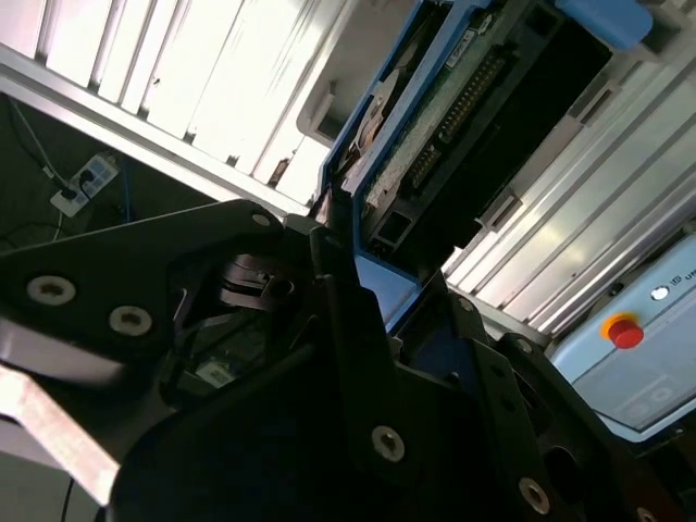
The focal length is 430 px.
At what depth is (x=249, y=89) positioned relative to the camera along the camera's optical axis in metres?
0.346

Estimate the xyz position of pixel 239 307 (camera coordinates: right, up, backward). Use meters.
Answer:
(-0.027, -0.013, -0.110)

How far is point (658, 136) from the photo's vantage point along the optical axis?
1.225ft

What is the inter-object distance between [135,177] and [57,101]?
3.215 feet

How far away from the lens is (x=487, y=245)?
430mm

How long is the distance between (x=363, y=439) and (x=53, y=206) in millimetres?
1522

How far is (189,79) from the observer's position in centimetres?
34.1

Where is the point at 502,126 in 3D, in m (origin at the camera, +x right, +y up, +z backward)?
(0.041, 0.034, -0.112)

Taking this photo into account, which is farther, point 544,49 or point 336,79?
point 336,79

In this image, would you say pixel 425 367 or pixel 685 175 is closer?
pixel 425 367

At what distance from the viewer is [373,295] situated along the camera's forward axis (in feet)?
0.329

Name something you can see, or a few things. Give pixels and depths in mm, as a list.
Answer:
- disk (468, 121): 114 mm

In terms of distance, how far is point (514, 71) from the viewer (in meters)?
0.106

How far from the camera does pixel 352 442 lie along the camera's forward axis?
64 millimetres

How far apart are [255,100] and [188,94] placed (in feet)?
0.175

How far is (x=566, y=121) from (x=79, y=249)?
383mm

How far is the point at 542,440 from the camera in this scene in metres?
0.098

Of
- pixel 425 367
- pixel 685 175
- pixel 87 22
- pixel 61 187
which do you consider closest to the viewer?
pixel 425 367
